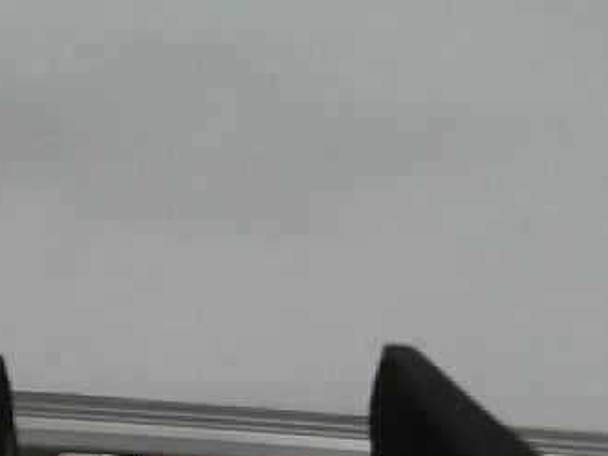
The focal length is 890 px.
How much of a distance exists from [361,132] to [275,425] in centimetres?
10.3

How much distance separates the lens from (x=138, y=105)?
0.799 ft

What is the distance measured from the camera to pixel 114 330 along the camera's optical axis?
10.98 inches

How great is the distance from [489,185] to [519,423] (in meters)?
0.086

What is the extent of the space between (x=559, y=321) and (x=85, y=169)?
0.147m

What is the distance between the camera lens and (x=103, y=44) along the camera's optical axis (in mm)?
235

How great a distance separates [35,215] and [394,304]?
111 mm

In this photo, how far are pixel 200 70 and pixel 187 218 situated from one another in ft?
0.151

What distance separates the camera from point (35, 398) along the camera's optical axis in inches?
11.39

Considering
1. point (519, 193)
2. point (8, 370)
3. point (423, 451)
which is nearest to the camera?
point (423, 451)

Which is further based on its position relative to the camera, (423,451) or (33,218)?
(33,218)

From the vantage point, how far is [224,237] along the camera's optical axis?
10.40 inches

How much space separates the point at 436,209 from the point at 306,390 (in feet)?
0.244

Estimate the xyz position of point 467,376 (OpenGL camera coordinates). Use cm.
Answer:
(5.0, -4.5, -29.0)

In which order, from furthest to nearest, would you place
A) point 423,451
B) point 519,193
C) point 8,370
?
1. point 8,370
2. point 519,193
3. point 423,451

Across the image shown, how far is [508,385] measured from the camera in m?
0.292

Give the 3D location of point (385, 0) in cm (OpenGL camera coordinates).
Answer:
(2.1, 5.8, -23.1)

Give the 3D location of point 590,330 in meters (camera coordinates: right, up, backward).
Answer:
(0.084, -0.030, -0.282)

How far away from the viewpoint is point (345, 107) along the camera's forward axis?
245mm

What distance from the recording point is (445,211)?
0.857ft

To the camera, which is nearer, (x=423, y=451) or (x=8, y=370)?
(x=423, y=451)

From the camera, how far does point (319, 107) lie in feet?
0.804
